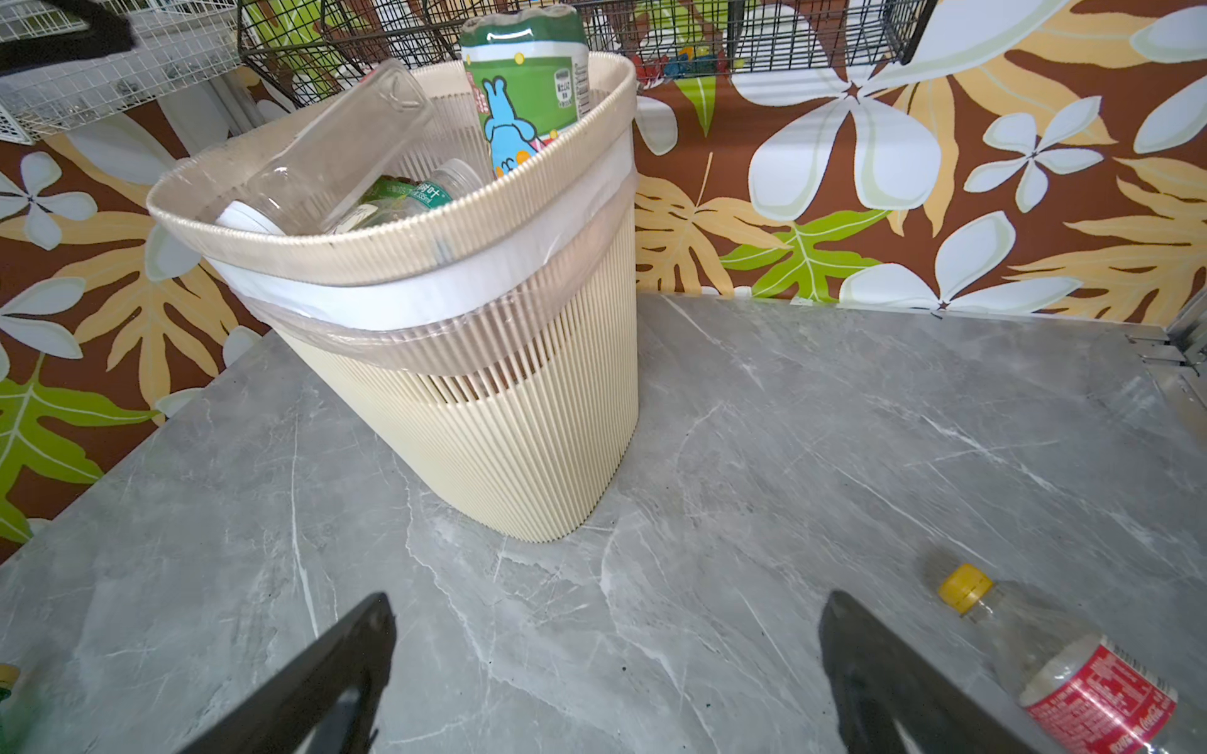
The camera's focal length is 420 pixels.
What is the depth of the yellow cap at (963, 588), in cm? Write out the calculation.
Actual size ≈ 2.9 cm
Edges: (948, 604), (981, 571)
Apparent size = sqrt((981 - 948)^2 + (604 - 571)^2) = 47 px
Distance = focal length * actual size / apparent size = 420 * 2.9 / 47 = 25.9 cm
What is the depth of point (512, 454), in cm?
27.7
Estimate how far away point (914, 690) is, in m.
0.066
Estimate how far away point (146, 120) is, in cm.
55.1
